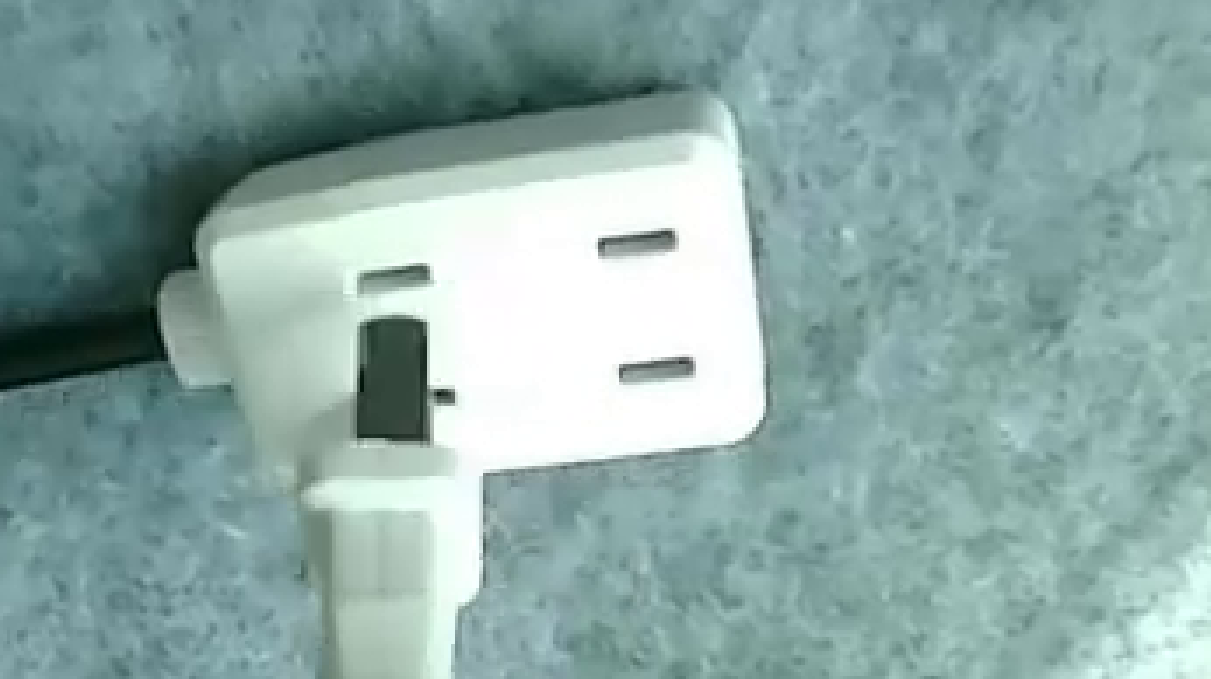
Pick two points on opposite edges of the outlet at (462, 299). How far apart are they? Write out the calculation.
True size ≈ 5.1 cm
Edge pixels: (168, 338), (751, 262)
Size in the image = sqrt((751 - 168)^2 + (338 - 262)^2) = 588 px
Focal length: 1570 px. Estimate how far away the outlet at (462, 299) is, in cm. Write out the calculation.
Distance = focal length * true size / size in the image = 1570 * 5.1 / 588 = 13.6 cm
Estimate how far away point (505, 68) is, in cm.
12.9
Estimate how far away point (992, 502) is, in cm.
13.8
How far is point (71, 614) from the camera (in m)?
0.16
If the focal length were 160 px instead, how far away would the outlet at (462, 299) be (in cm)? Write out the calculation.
Distance = focal length * true size / size in the image = 160 * 5.1 / 588 = 1.4 cm
